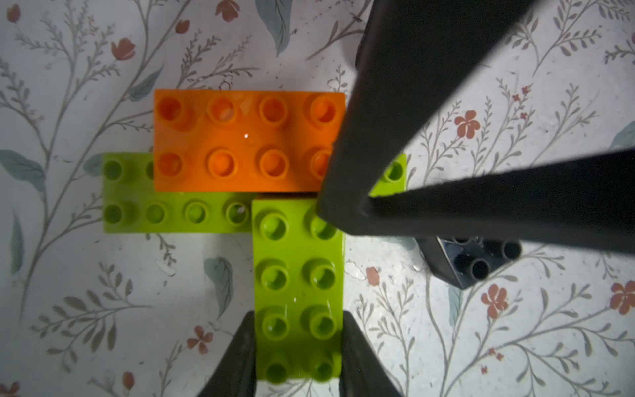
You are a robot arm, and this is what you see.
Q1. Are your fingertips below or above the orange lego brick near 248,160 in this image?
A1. below

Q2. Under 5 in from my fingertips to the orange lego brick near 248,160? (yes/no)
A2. yes

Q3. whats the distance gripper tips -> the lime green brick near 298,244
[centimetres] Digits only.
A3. 4.2

